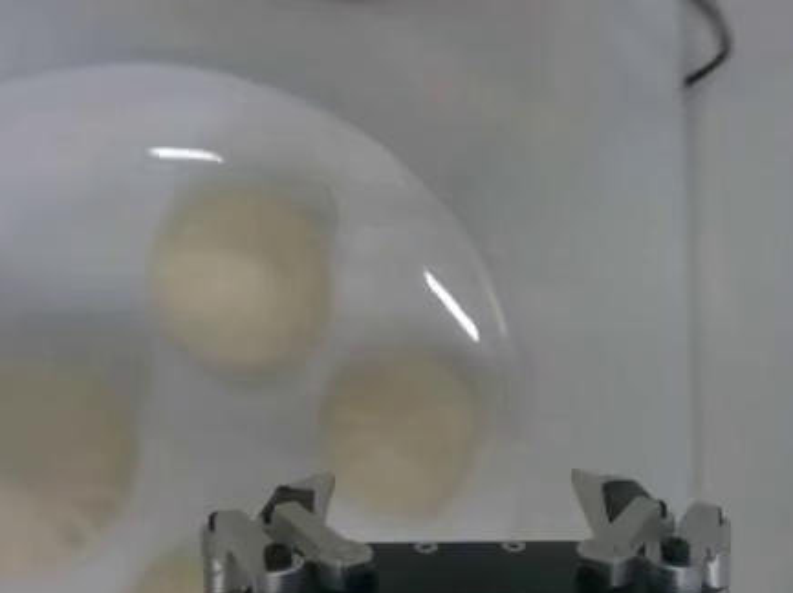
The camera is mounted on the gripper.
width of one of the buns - 8 cm
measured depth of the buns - 31 cm
